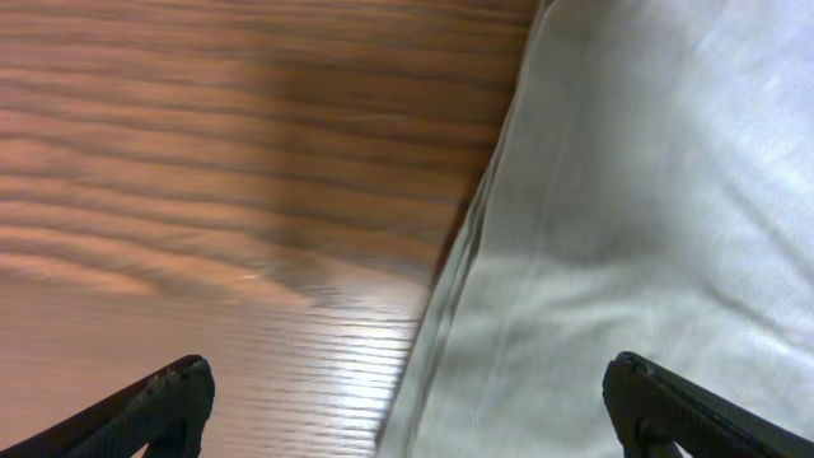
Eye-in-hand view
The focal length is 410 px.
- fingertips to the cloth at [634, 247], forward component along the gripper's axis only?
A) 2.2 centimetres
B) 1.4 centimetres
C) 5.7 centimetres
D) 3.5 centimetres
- C)
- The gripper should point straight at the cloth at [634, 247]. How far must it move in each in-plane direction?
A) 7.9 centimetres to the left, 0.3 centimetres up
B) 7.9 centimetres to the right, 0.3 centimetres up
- B)
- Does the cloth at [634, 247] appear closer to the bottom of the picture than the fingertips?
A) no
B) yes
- A)
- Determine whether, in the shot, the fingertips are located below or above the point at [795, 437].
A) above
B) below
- A)
